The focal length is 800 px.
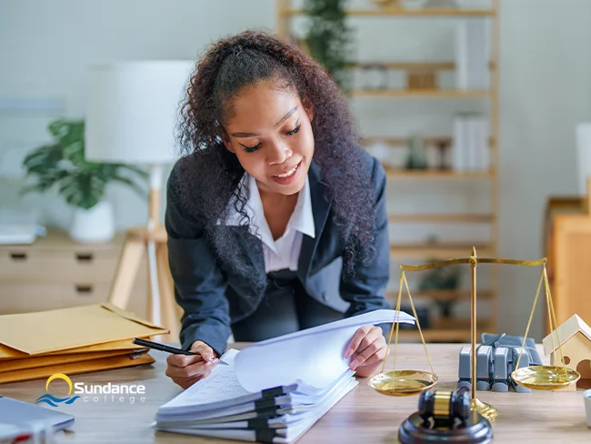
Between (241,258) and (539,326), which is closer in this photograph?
(241,258)

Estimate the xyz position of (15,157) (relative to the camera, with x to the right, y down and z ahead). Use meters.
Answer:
(-1.35, -0.31, 3.86)

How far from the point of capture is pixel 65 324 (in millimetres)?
1538

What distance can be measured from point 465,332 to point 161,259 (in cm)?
162

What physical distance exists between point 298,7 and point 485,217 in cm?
133

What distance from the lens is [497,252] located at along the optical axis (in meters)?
3.85

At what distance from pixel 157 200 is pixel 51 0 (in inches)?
59.9

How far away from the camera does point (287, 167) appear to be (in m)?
1.49

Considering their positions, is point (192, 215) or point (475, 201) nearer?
point (192, 215)

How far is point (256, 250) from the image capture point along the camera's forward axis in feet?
5.74

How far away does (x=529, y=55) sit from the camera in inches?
149

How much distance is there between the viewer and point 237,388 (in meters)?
1.23

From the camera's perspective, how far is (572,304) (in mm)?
3096

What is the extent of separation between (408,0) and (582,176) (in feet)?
3.90

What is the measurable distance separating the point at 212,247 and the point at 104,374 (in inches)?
14.6

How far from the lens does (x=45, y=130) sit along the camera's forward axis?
386 centimetres

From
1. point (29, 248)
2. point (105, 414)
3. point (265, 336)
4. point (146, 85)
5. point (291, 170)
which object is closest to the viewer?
point (105, 414)

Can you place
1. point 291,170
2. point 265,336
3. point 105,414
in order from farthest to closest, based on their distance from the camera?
1. point 265,336
2. point 291,170
3. point 105,414

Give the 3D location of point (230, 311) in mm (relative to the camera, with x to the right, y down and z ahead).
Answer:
(-160, 220, 1968)

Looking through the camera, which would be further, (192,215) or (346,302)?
(346,302)

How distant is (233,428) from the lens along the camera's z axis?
44.3 inches

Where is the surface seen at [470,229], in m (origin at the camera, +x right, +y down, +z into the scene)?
(0.85, 0.04, 3.91)

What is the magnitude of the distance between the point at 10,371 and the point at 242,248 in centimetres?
54
